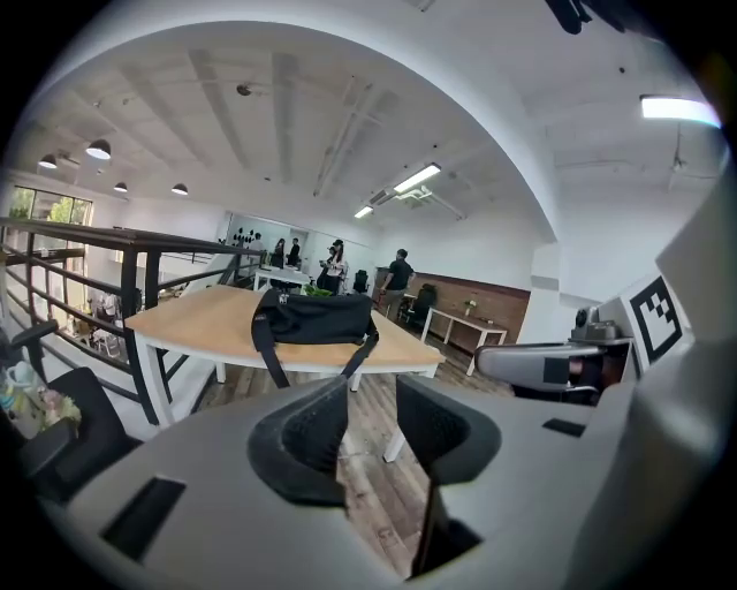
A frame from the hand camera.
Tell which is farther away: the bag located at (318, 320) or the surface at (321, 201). The surface at (321, 201)
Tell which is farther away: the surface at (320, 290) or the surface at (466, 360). The surface at (466, 360)
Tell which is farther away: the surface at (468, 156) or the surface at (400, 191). The surface at (400, 191)
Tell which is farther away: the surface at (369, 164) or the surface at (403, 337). The surface at (369, 164)
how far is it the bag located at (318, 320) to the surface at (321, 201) 646 centimeters
